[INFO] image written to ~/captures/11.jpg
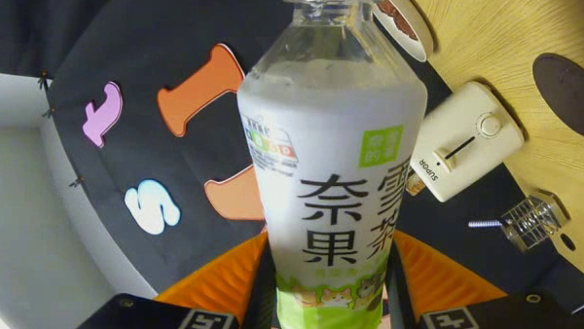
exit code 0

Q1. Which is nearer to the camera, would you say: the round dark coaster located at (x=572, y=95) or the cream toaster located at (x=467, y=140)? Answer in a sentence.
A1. The nearer to the camera, of the round dark coaster located at (x=572, y=95) and the cream toaster located at (x=467, y=140), is the round dark coaster.

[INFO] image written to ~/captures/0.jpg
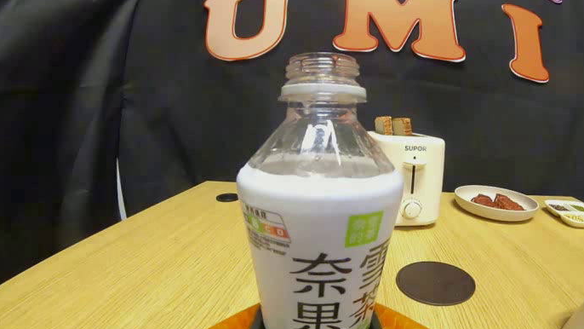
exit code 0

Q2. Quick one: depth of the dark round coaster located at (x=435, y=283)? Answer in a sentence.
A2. The photo places the dark round coaster located at (x=435, y=283) at a depth of 9.0 inches.

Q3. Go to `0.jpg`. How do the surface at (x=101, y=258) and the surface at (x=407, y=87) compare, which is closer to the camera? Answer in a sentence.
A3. Between the surface at (x=101, y=258) and the surface at (x=407, y=87), the lens is nearest to the surface at (x=101, y=258).

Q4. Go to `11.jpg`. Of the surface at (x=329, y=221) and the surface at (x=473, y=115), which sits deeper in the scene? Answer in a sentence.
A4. Between the surface at (x=329, y=221) and the surface at (x=473, y=115), the one lying at greater depth is the surface at (x=473, y=115).

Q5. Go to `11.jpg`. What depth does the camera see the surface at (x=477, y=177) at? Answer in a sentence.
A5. The camera depth at the surface at (x=477, y=177) is 14.2 inches.

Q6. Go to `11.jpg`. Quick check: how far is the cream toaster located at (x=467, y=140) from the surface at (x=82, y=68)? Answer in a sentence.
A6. The straight-line distance between the cream toaster located at (x=467, y=140) and the surface at (x=82, y=68) is 52.8 inches.

